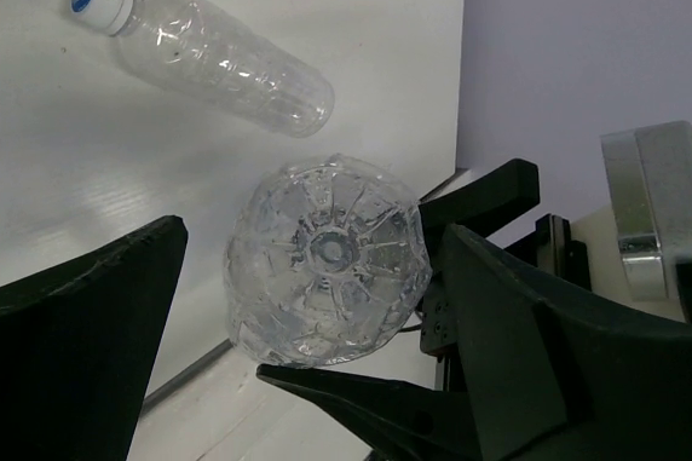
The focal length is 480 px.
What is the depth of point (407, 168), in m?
0.678
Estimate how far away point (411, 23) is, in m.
0.608
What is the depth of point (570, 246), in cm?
17.7
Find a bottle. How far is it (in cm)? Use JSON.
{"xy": [178, 42], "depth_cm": 34.4}
